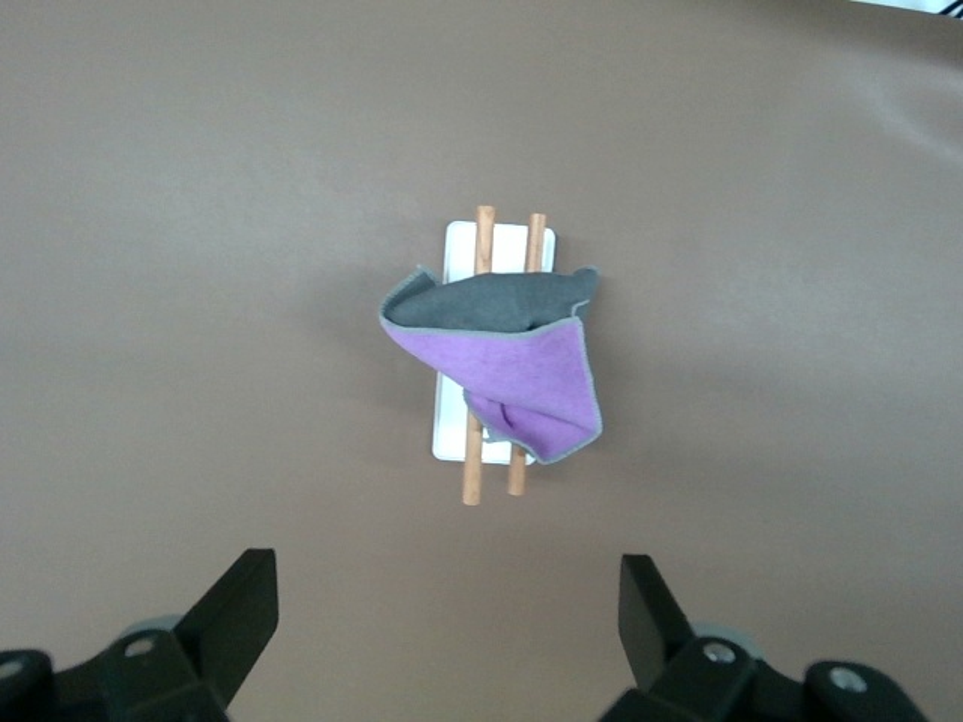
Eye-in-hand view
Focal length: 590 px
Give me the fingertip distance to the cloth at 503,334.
28.1 cm.

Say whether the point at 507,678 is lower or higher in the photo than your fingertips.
Lower.

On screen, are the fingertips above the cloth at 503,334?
No.

